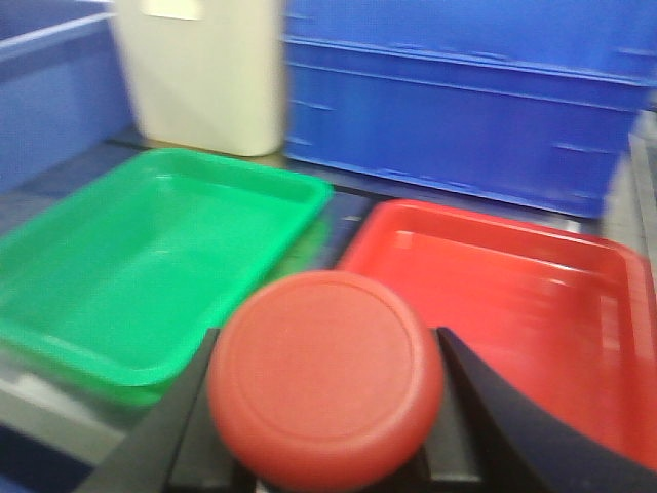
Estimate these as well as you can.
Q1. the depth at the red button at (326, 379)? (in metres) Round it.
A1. About 0.08 m.

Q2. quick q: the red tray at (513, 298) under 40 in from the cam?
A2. Yes.

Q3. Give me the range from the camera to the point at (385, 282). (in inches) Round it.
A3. About 20 in.

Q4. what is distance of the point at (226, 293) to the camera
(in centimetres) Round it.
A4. About 48 cm.

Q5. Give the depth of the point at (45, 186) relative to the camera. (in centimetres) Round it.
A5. About 65 cm.

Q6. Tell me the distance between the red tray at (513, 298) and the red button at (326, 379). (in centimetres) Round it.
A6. About 44 cm.

